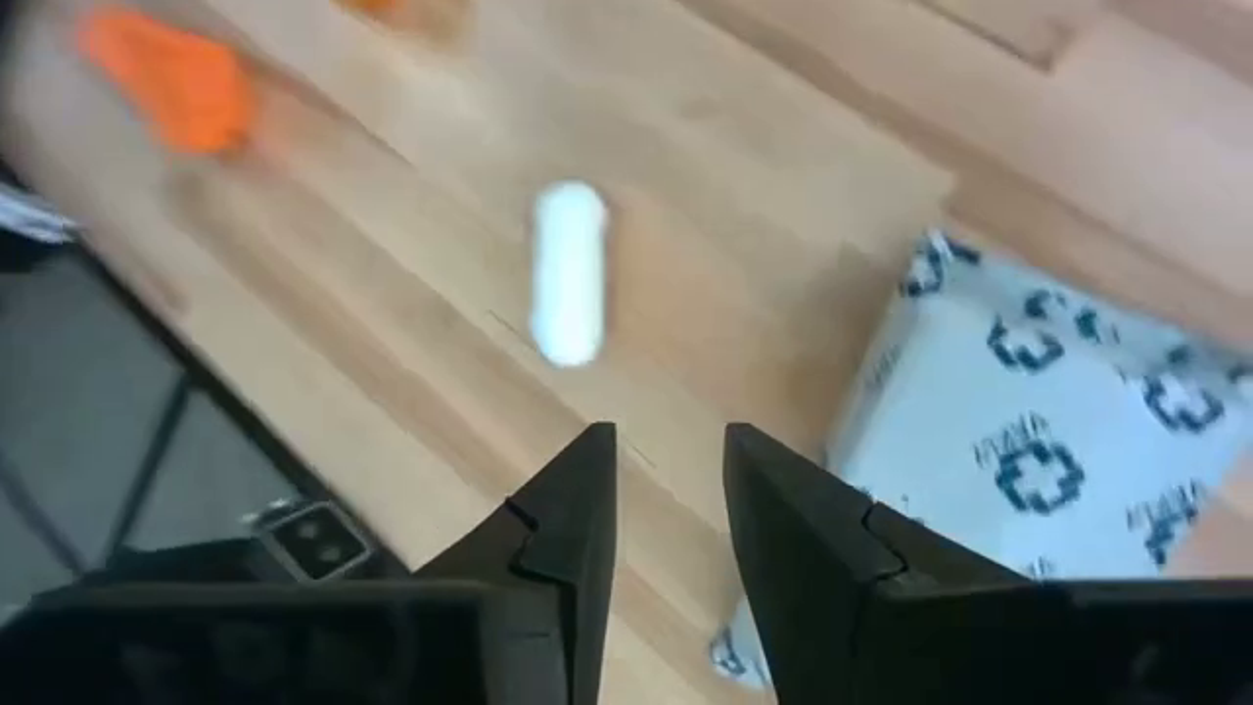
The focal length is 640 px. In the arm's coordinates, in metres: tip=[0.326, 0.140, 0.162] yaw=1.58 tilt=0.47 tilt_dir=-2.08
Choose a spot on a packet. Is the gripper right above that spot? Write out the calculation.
Packet: pixel (1038, 470)
Going straight down, the gripper lands at: (818, 348)
Error right in the image ~ 0.077 m
Error up in the image ~ -0.032 m
Image right, in the arm's axes = (cos(yaw), sin(yaw)) = (cos(1.58), sin(1.58)) = (-0.009, 1.000)
Image up, in the arm's axes = (-sin(yaw), cos(yaw)) = (-1.000, -0.009)
Move = error right * image right + error up * image up = 0.077 * (-0.009, 1.000) + (-0.032) * (-1.000, -0.009) = (0.031, 0.077) m
Goal = tip + move = (0.326, 0.140) + (0.031, 0.077) = (0.357, 0.217) m
Distance to move = sqrt(0.031**2 + 0.077**2) = 0.083 m
Lined up (within 0.02 m)? 0.083 >= 0.02, so no
